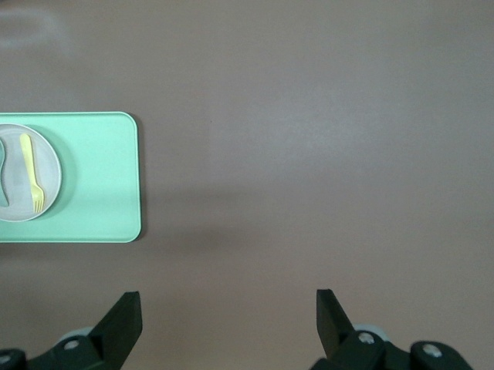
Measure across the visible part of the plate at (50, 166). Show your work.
Actual size ≈ 18.4 cm
Edge pixels: (30, 129), (30, 219)
Size in pixels = 219 − 129 = 90 px
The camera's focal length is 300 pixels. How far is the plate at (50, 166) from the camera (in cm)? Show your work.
Distance = focal length × actual size / size in pixels = 300 × 18.4 / 90 = 61.3 cm
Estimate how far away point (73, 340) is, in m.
0.106
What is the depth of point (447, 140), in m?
0.582
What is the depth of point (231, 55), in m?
0.578
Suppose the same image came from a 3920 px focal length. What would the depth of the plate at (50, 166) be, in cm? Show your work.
Distance = focal length × actual size / size in pixels = 3920 × 18.4 / 90 = 801.4 cm
